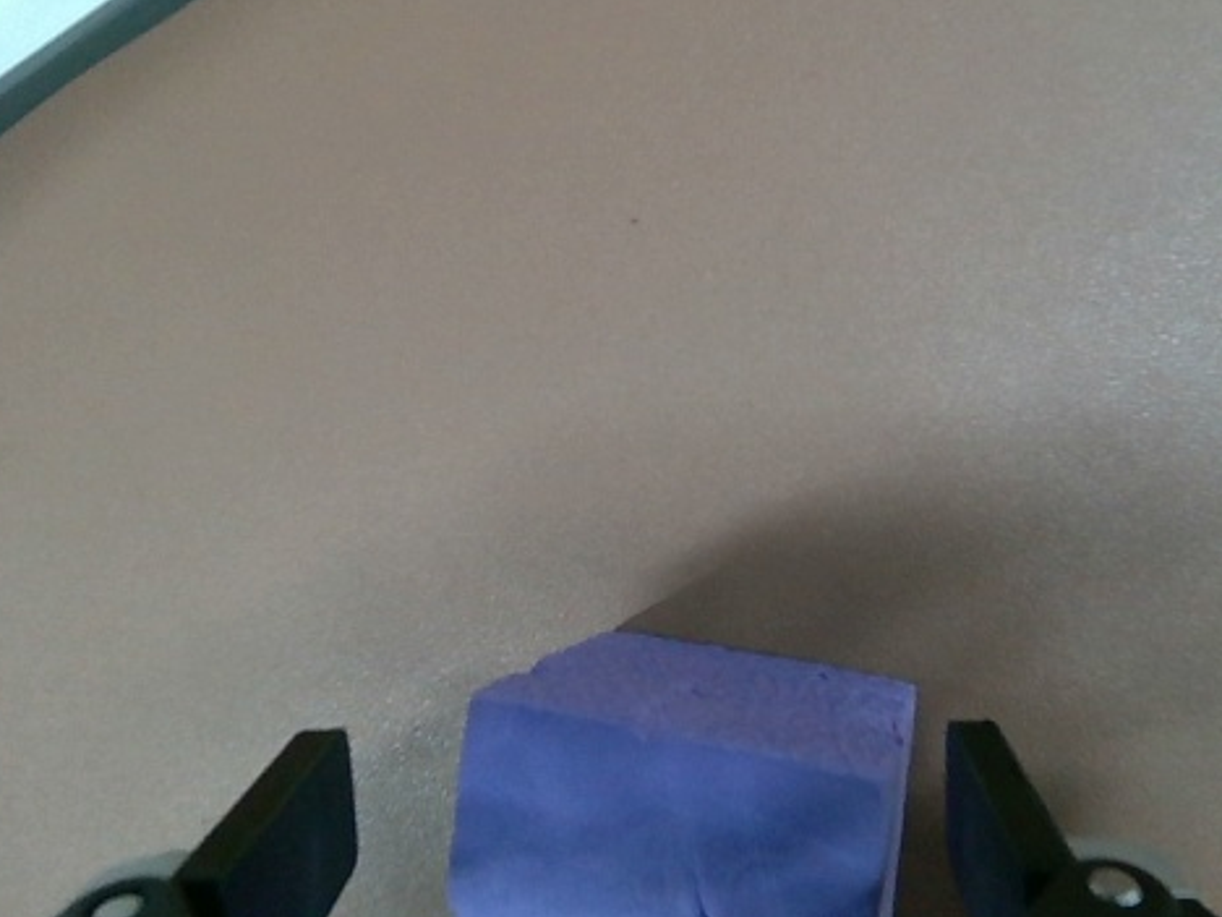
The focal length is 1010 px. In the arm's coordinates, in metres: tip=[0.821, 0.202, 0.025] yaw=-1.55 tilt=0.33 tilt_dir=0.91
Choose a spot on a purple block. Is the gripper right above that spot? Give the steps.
Purple block: at (674, 839)
Spot straight below the gripper: (652, 737)
Gap right in the image ≈ 0.013 m
Gap up in the image ≈ -0.005 m
Image right, in the arm's axes = (cos(yaw), sin(yaw)) = (cos(-1.55), sin(-1.55)) = (0.021, -1.000)
Image up, in the arm's axes = (-sin(yaw), cos(yaw)) = (1.000, 0.021)
Move = gap right × image right + gap up × image up = 0.013 × (0.021, -1.000) + (-0.005) × (1.000, 0.021) = (-0.005, -0.013) m
Goal = tip + move = (0.821, 0.202) + (-0.005, -0.013) = (0.816, 0.189) m
Distance to move = √((-0.005)² + (-0.013)²) = 0.014 m
Lined up (within 0.02 m)? 0.014 < 0.02, so yes
